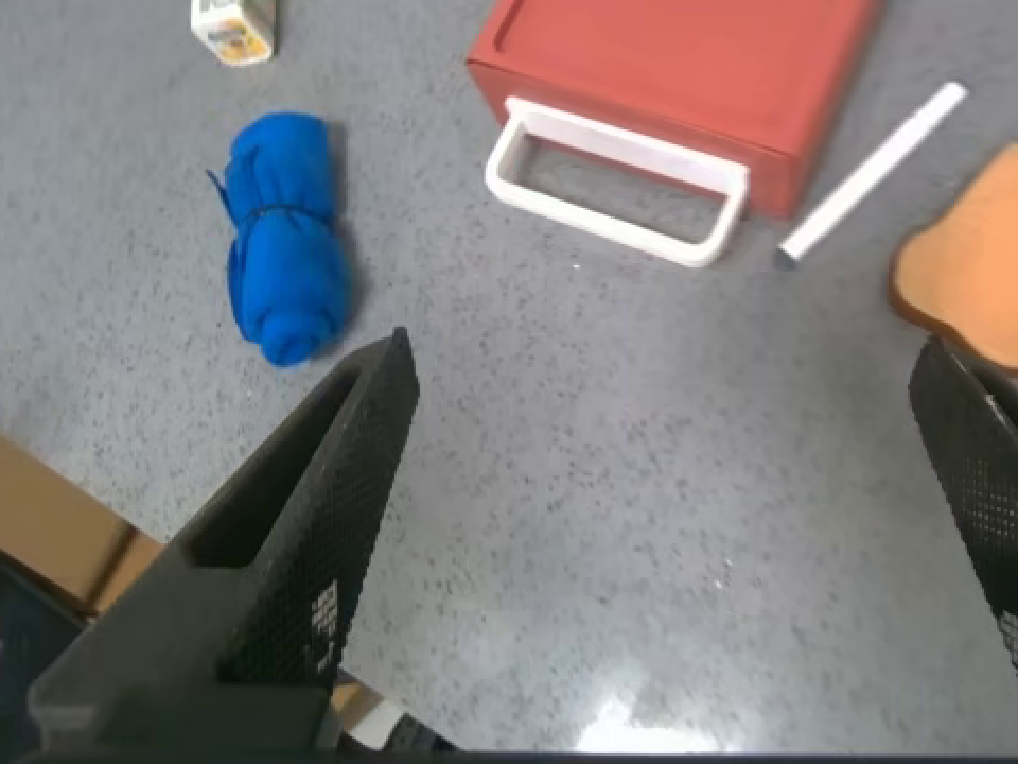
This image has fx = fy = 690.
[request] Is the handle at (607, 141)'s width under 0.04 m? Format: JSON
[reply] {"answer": false}
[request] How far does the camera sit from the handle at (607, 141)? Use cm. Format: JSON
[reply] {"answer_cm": 39.0}
